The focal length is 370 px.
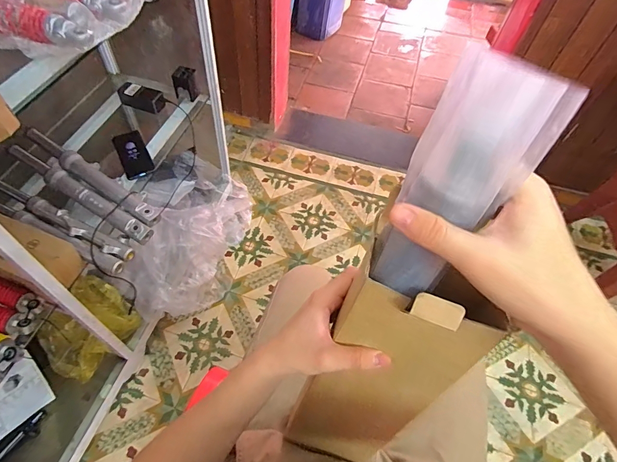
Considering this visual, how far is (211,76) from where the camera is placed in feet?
3.39

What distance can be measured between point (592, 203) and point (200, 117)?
124.9cm

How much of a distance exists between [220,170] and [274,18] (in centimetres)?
56.6

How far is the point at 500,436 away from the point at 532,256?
1.09 metres

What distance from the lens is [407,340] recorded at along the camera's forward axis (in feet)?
1.05

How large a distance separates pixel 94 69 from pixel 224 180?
0.53 meters

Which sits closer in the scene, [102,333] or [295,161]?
[102,333]

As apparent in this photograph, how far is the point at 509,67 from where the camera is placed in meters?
0.20

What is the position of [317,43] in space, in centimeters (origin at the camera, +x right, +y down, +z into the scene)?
(4.5, -119.3, 235.7)

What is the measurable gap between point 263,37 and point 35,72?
36.43 inches

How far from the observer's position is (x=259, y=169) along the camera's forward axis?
1.58 m

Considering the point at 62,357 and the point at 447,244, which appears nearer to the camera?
the point at 447,244

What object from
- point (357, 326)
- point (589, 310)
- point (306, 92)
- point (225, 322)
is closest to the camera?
point (589, 310)

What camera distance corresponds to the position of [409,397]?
14.17 inches

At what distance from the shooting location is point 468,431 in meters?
0.58

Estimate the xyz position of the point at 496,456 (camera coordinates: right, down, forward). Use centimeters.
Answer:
(50.5, 61.3, 105.4)

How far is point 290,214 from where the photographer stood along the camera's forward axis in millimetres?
1458

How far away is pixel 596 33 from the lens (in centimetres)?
109.8

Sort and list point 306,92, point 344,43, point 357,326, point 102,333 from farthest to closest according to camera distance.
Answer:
1. point 344,43
2. point 306,92
3. point 102,333
4. point 357,326

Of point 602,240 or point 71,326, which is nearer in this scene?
point 71,326

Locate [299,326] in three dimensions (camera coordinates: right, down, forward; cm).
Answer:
(-1.0, 9.4, 36.4)

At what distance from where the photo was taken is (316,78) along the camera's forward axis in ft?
6.81

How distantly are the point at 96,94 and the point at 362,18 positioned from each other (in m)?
2.05
